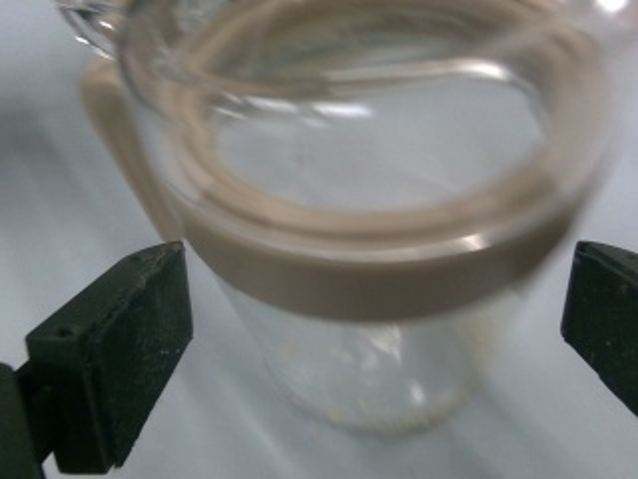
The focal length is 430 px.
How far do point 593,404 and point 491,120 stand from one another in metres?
0.128

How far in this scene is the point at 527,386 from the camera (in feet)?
0.411

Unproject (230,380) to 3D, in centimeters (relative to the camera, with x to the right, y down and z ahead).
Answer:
(-2.8, 4.5, 14.0)

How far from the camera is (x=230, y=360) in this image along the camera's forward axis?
144mm

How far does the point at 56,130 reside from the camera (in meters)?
0.230

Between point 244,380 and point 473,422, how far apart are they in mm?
71

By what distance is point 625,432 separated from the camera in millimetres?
114

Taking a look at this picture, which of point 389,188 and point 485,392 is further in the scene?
point 389,188

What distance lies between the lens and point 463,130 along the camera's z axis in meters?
0.196

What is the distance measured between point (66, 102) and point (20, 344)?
0.145 meters

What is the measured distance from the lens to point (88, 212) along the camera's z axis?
0.192 m

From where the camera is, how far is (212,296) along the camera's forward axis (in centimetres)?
15.8

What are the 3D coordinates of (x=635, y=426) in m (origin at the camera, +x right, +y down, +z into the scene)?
(0.088, 0.052, 0.115)

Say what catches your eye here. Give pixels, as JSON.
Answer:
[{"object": "jar", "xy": [369, 230]}]

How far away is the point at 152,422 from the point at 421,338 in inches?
3.46

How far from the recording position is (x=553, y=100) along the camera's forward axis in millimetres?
199

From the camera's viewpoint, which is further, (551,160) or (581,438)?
(551,160)

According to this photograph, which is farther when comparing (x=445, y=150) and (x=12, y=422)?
(x=445, y=150)
